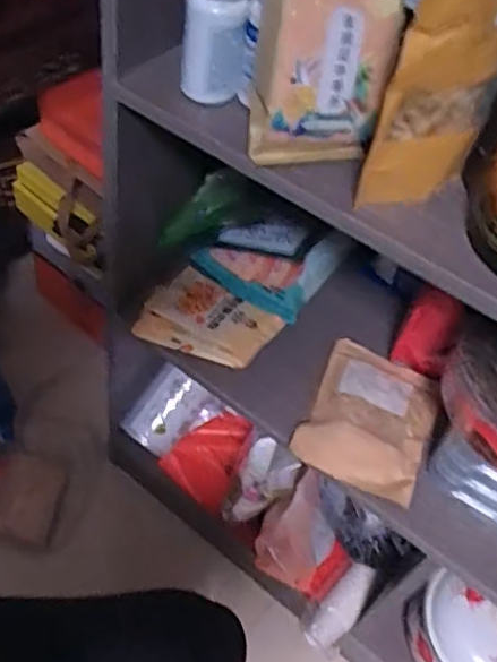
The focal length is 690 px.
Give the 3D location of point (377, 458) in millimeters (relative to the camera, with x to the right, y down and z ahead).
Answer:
(135, 138, 766)

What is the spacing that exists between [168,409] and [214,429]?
94 mm

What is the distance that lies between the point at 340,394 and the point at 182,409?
0.322 m

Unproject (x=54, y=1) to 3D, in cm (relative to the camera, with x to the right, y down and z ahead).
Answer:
(-29.2, -49.3, 100.2)

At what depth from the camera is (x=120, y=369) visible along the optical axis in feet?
3.230

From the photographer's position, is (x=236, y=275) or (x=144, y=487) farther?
(x=144, y=487)

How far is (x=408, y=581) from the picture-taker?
0.936 m

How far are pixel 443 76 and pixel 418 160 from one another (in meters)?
0.069

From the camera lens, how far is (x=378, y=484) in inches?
29.74

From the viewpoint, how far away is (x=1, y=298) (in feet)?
4.620

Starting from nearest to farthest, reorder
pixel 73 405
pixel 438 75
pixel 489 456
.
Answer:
pixel 438 75 < pixel 489 456 < pixel 73 405

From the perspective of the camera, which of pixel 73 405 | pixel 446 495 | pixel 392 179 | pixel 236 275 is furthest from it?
pixel 73 405

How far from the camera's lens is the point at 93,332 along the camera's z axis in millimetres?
1449

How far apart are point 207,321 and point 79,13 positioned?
1.830 feet

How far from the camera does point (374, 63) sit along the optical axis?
0.521 meters

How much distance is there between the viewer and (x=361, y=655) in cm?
103.6

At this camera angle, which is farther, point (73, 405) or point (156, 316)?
point (73, 405)

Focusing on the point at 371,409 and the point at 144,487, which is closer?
the point at 371,409

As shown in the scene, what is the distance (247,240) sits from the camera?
85.0 centimetres

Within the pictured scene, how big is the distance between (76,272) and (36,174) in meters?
0.183

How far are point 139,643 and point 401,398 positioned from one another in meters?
0.426

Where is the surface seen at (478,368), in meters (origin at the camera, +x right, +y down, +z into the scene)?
(0.211, 0.035, 0.677)

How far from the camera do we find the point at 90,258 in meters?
1.089
